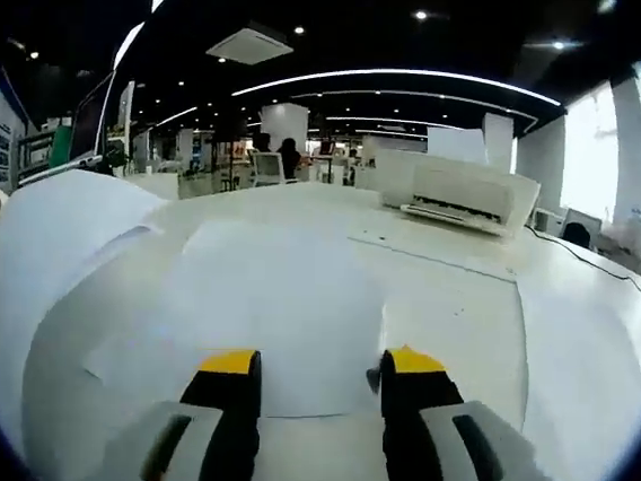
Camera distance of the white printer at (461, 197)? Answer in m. 0.509
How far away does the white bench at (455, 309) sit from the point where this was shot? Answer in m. 0.173
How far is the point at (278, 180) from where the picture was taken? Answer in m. 2.712
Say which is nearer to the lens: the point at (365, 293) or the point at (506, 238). point at (365, 293)
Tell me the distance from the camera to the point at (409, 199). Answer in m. 0.578
